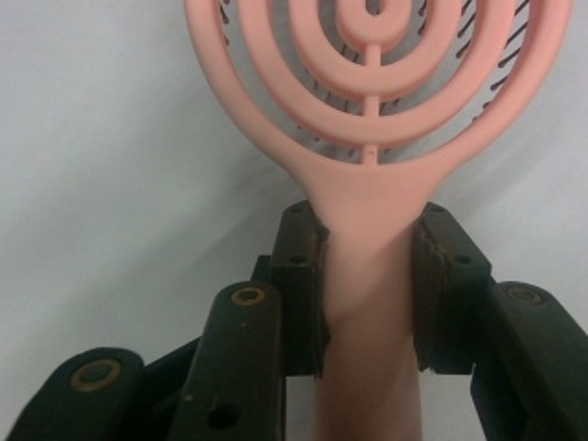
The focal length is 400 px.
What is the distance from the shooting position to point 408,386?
0.267 ft

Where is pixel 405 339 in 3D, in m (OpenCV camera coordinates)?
(0.023, 0.024, 0.080)

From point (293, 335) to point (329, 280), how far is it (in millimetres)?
15

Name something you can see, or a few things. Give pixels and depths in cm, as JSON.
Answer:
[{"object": "hairbrush", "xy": [368, 276], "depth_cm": 7.9}]

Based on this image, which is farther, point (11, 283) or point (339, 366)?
point (11, 283)

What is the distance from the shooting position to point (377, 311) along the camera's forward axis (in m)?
0.080

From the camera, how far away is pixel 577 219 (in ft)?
0.360

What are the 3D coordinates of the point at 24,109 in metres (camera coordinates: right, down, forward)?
(-0.087, -0.036, 0.136)

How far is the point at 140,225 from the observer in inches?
5.06

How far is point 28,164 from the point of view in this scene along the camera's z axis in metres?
0.135

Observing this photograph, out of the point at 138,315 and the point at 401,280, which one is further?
the point at 138,315

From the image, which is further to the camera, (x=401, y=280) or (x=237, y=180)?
(x=237, y=180)

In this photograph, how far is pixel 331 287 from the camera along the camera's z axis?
8.2 cm

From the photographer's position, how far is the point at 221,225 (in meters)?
0.125

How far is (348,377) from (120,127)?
4.07 inches

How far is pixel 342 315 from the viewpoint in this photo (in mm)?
82

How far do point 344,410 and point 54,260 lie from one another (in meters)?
0.103

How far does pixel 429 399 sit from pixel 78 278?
0.373ft
